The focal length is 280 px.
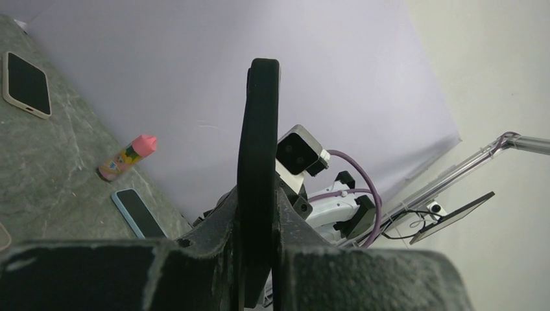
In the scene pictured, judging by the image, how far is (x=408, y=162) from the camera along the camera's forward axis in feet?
3.022

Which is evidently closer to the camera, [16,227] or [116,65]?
[16,227]

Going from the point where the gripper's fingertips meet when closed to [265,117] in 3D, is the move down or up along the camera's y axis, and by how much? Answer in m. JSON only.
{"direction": "up", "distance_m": 0.030}

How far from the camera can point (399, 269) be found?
0.108 ft

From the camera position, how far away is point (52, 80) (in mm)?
631

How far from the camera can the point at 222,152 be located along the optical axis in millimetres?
801

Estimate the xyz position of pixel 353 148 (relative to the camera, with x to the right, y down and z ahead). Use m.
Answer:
(0.245, -0.027, 0.864)

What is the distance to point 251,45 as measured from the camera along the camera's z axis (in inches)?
29.40

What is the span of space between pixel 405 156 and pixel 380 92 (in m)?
0.233

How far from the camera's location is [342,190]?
0.499 m

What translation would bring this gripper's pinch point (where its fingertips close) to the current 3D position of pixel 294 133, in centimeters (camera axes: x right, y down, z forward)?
(2.8, -4.3, 15.0)

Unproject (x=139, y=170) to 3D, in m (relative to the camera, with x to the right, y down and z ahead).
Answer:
(-0.354, 0.034, 0.730)

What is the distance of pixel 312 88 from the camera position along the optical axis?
0.791 meters

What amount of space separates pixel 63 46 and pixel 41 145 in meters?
0.382

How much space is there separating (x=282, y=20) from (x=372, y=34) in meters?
0.258

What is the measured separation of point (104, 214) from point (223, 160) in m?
0.350

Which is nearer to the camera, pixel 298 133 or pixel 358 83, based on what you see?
pixel 298 133

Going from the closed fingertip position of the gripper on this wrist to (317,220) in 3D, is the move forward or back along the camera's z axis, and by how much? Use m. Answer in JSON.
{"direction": "forward", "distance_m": 0.321}

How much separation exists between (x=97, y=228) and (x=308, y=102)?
0.585 m

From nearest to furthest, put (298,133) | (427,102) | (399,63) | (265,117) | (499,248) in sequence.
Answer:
(265,117) < (298,133) < (399,63) < (427,102) < (499,248)

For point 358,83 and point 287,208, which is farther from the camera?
point 358,83

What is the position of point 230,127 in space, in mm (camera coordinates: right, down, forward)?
(-123, -84, 787)

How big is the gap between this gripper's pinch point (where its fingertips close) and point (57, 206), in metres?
0.449

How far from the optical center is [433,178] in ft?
3.183

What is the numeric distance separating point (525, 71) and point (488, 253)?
72.9 cm

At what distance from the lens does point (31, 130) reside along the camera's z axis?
488mm

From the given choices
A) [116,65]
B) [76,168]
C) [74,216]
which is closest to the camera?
[74,216]
